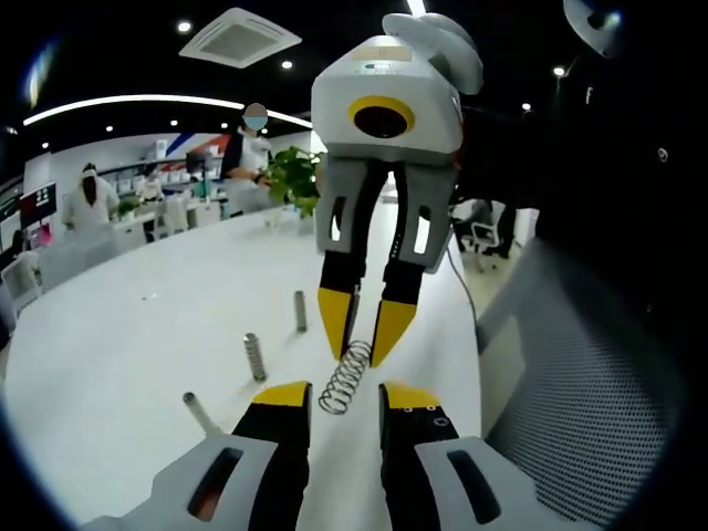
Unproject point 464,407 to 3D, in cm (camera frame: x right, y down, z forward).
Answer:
(11.4, 13.4, 18.6)

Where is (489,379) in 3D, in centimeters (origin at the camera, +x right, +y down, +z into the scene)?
(18.3, 14.0, 24.5)

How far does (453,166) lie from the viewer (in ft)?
0.387

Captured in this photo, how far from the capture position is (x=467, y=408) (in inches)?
7.25

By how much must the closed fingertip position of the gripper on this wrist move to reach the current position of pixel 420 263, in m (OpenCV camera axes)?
(0.036, -0.064, 0.012)

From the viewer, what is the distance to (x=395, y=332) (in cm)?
13.1

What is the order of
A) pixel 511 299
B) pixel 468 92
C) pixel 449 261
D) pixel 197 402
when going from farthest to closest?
pixel 449 261 → pixel 511 299 → pixel 197 402 → pixel 468 92

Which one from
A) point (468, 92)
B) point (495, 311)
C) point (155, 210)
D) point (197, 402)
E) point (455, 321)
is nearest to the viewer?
point (468, 92)

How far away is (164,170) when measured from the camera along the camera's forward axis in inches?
118.22

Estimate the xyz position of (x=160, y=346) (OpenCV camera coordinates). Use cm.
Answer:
(-26.8, 10.3, 23.9)

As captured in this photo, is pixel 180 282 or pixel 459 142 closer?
pixel 459 142

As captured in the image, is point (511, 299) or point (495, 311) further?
point (495, 311)

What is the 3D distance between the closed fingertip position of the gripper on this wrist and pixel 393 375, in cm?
13.9

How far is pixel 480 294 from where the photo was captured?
209.5 centimetres

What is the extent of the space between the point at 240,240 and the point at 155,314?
0.498m

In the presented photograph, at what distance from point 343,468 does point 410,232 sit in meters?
0.180

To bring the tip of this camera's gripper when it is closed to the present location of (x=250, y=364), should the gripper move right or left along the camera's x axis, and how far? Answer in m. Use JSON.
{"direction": "left", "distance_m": 0.105}

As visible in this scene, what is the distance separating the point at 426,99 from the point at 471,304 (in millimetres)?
382

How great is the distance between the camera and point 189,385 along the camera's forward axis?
0.193 meters

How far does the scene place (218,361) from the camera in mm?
238

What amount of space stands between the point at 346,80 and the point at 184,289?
49.3cm

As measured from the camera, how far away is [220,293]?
39.5 cm

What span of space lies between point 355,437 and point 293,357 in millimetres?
124

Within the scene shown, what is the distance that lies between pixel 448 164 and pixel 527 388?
0.759 feet

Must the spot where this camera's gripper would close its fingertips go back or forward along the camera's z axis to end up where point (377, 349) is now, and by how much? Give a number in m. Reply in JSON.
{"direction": "forward", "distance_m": 0.019}

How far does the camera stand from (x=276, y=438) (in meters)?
0.061

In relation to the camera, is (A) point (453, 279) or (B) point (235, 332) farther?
(A) point (453, 279)
